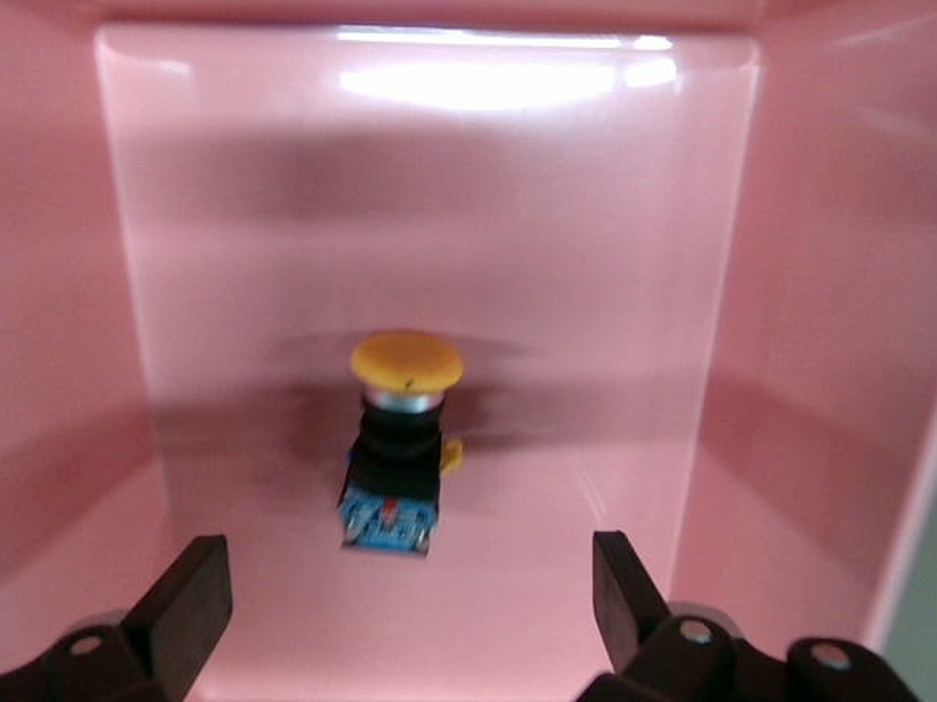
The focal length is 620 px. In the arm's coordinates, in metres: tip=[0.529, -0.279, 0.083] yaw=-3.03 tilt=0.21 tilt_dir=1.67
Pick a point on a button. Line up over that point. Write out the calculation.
Button: pixel (400, 440)
Spot straight below the gripper: (420, 449)
Gap right in the image ~ -0.007 m
Gap up in the image ~ 0.004 m
Image right, in the arm's axes = (cos(yaw), sin(yaw)) = (cos(-3.03), sin(-3.03)) = (-0.994, -0.111)
Image up, in the arm's axes = (-sin(yaw), cos(yaw)) = (0.111, -0.994)
Move = gap right * image right + gap up * image up = -0.007 * (-0.994, -0.111) + 0.004 * (0.111, -0.994) = (0.007, -0.003) m
New position = tip + move = (0.529, -0.279) + (0.007, -0.003) = (0.536, -0.282) m
Length of the move = sqrt(0.007**2 + (-0.003)**2) = 0.008 m
Lined up before moving (within 0.02 m)? 0.008 < 0.02, so yes
